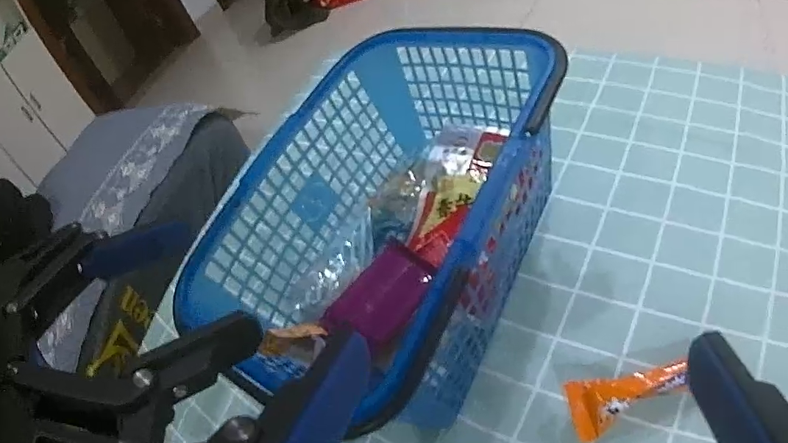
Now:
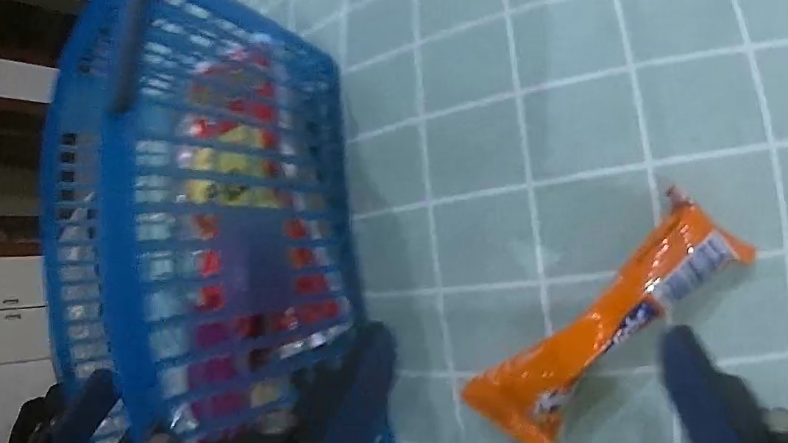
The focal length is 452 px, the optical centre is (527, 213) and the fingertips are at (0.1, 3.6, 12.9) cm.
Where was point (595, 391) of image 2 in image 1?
[622, 428]
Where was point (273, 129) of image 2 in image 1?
[523, 195]
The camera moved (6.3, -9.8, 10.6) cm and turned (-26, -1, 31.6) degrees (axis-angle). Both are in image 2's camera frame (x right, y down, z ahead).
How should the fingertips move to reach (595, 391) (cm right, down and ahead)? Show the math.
In image 1: (622, 428)
Lens distortion: significant, but it mostly cancels in the depth
Corrected for the turn = (622, 428) rotated by (26, 1, -31.6) degrees = (662, 142)
Parallax in y = 142 - 391 = -249 px
Pixels from centre = 142 - 213 = -71 px
Depth = (focal length × move down - pixels from centre × move ahead) / parallax = (452 × (-9.8) - (-71) × 10.6) / (-249) = (-4429.6 - (-752.6)) / (-249) = -3677 / (-249) = 14.8 cm
Right of the camera ≈ 2.4 cm
Down from the camera ≈ 6.2 cm
Offset = (right, down, depth) - fingertips = (2.4, 6.2, 14.8) - (0.1, 3.6, 12.9) = (2.3, 2.6, 1.9) cm
Between the fingers? no
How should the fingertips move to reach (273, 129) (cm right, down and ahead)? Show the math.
In image 1: (523, 195)
Lens distortion: too large to triangulate
Estimated depth ≈ 15.4 cm
Right of the camera ≈ -9.9 cm
Down from the camera ≈ -3.3 cm
Offset = (right, down, depth) - fingertips = (-9.9, -3.3, 15.4) - (0.1, 3.6, 12.9) = (-10.0, -6.9, 2.5) cm
Between the fingers? no
